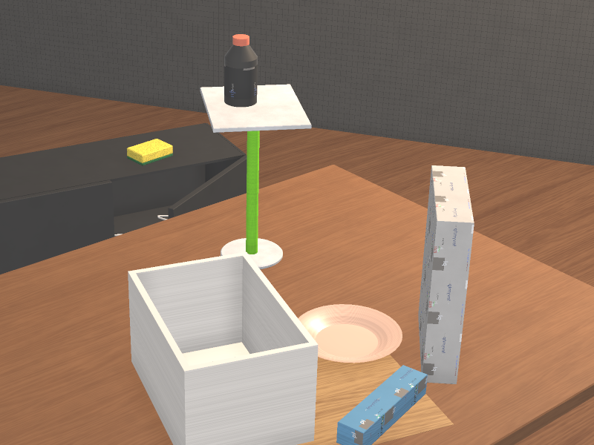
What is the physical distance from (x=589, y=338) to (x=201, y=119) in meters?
2.879

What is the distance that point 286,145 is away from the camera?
4460mm

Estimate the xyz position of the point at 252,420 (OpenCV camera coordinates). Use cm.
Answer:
(-6.4, 28.7, 166.7)

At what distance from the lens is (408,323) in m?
2.038

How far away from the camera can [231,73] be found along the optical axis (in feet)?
6.808

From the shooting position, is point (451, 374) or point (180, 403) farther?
point (451, 374)

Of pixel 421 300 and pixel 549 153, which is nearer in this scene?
pixel 421 300

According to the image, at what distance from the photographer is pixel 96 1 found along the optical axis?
467.1 centimetres

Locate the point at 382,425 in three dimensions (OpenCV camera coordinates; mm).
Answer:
(129, 306, 1737)

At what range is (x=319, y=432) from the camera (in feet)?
5.731

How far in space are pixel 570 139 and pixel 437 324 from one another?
270.0cm

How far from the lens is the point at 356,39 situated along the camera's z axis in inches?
174.31

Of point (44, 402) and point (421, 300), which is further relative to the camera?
point (421, 300)

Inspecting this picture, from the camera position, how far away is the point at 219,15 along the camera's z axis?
14.910ft

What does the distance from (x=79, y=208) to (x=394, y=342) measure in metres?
0.935

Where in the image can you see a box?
[382, 407]

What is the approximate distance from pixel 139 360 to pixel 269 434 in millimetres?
280

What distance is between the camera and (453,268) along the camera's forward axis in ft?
5.835
